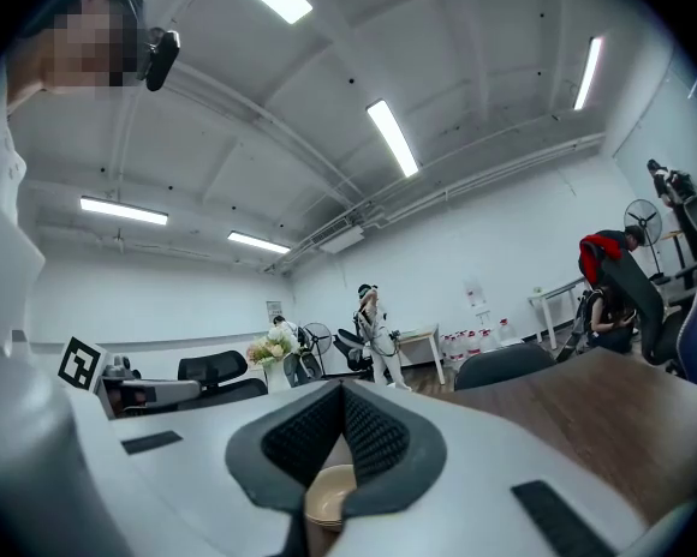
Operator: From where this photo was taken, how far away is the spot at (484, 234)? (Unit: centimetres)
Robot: 258.5 cm
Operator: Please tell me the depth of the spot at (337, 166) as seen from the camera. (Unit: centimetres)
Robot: 269.4 cm
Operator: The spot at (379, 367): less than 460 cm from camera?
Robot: Yep
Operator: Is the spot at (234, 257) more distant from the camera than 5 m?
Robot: Nope
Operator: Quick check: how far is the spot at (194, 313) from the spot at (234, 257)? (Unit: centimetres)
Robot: 139.0 cm
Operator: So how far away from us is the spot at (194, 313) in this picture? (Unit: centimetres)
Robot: 263.8 cm
